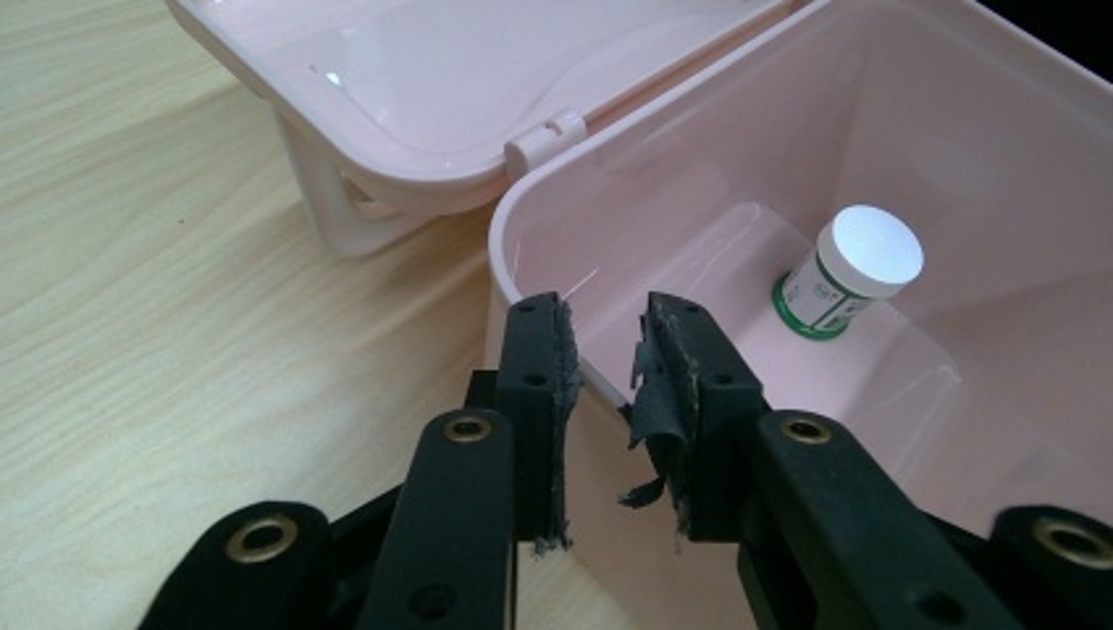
the small white-capped bottle located at (864, 261), width
In millimeters, please.
Answer:
32 mm
Give me a length estimate for the small white-capped bottle located at (864, 261). In millimeters, please.
Answer:
65 mm
Camera-to-small white-capped bottle located at (864, 261) range? In millimeters, please.
Answer:
231 mm
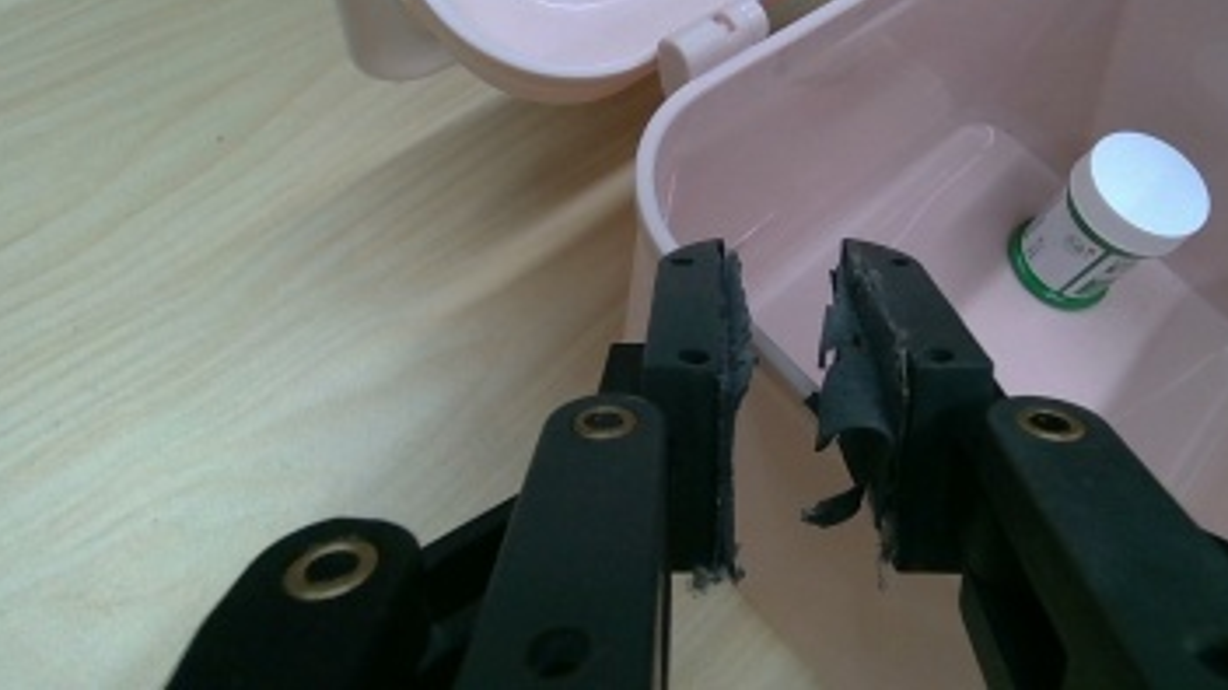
Camera-to-small white-capped bottle located at (1131, 208) range? In millimeters, please.
Answer:
231 mm
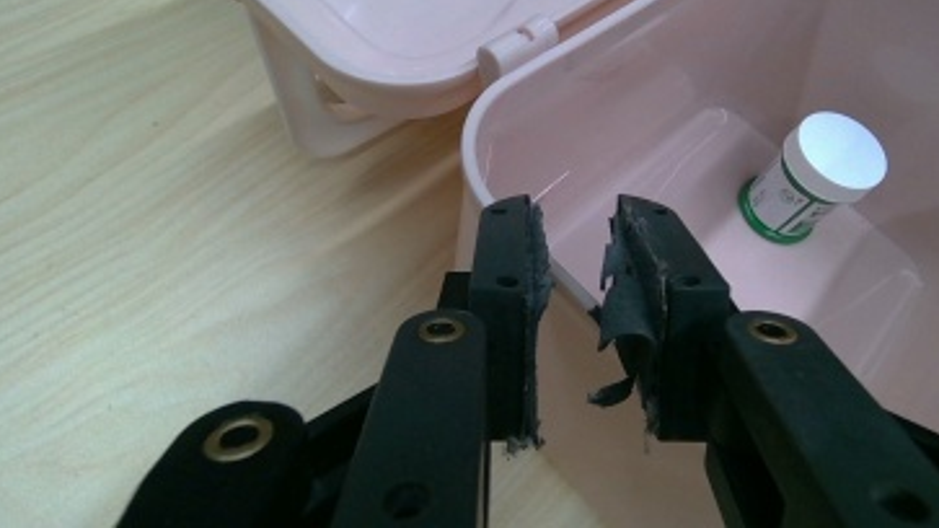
Camera-to-small white-capped bottle located at (826, 169) range? In millimeters, please.
Answer:
230 mm
